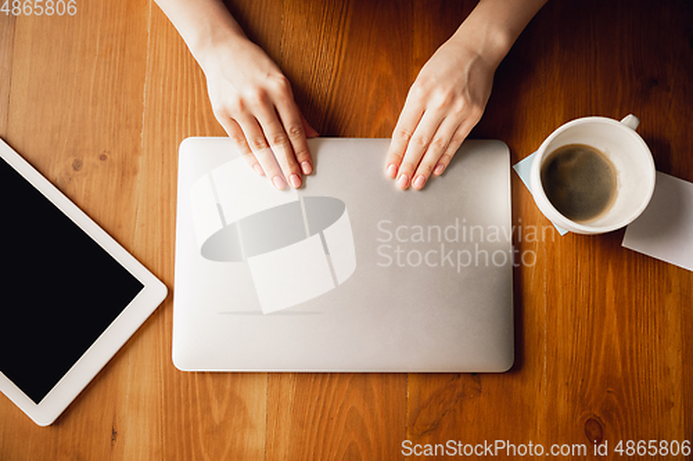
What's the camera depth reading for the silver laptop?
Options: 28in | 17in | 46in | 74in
17in
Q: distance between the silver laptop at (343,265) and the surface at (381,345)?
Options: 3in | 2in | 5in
3in
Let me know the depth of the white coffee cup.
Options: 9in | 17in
17in
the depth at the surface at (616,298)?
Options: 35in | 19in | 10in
19in
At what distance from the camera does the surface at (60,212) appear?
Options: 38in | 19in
19in
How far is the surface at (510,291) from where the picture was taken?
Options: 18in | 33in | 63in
18in
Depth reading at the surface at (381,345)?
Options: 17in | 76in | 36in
17in
